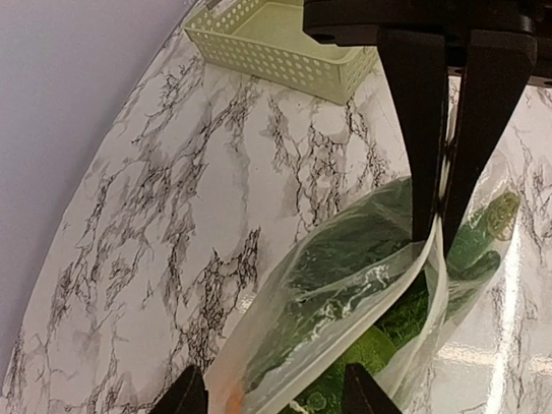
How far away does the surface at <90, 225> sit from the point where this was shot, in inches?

Approximately 17.5 in.

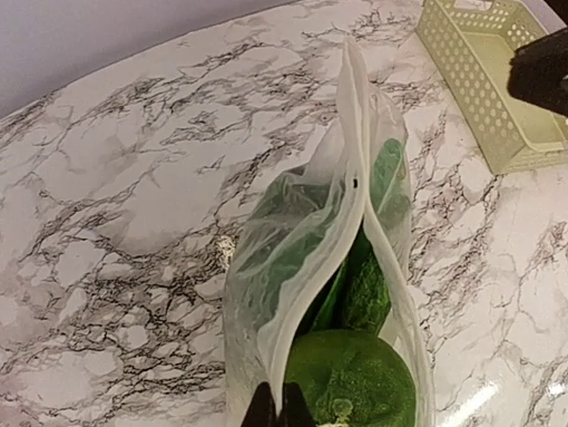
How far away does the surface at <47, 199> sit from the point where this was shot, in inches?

Approximately 14.1 in.

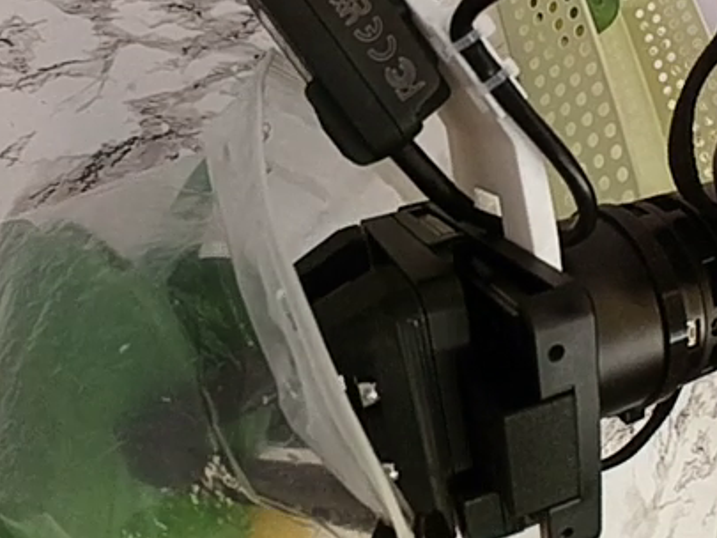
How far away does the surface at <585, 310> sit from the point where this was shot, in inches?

Approximately 3.9 in.

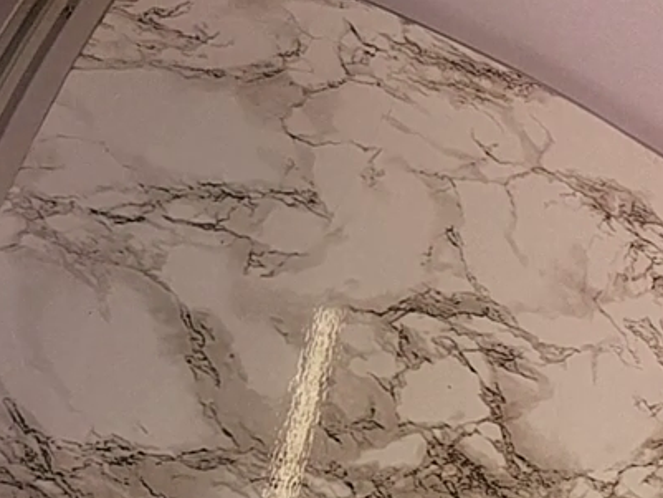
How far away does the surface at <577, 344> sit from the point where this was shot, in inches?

Approximately 13.3 in.

